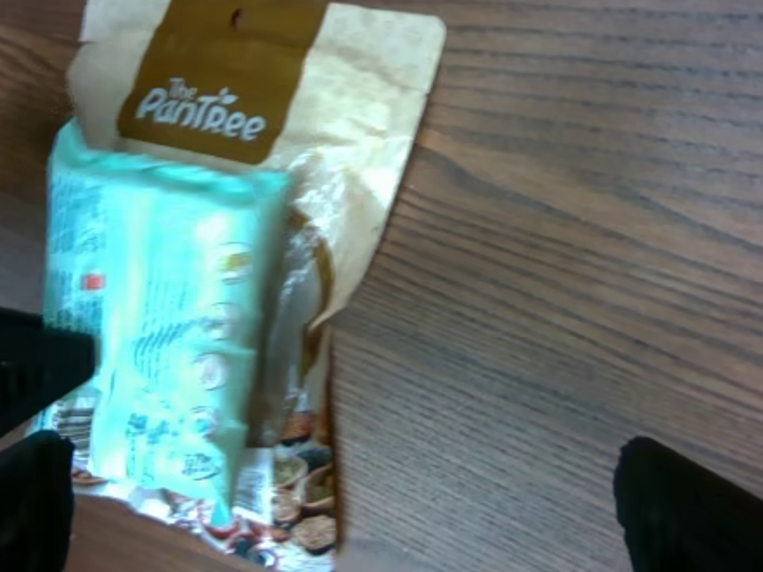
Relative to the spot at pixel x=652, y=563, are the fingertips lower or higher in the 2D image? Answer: Higher.
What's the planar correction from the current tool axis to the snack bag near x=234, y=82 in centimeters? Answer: Left 4.5 centimeters, up 4.5 centimeters.
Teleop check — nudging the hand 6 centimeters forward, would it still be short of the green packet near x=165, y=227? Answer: Yes.
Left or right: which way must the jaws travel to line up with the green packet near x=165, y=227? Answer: Left.
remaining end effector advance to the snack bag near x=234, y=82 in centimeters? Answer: About 13.8 centimeters.
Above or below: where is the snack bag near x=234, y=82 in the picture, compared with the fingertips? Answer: Above.
